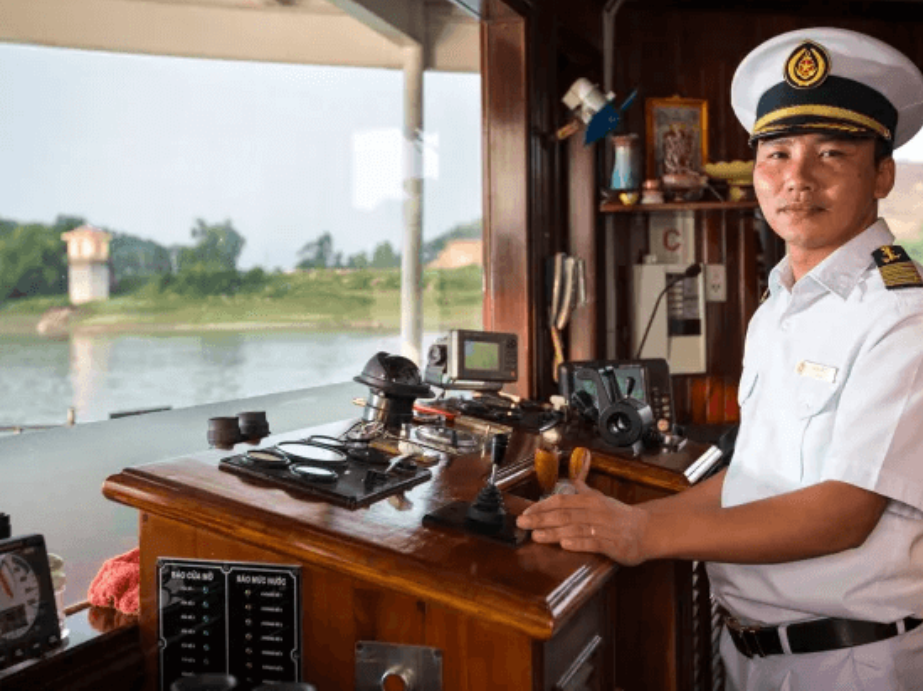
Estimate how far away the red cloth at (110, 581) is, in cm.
154.4
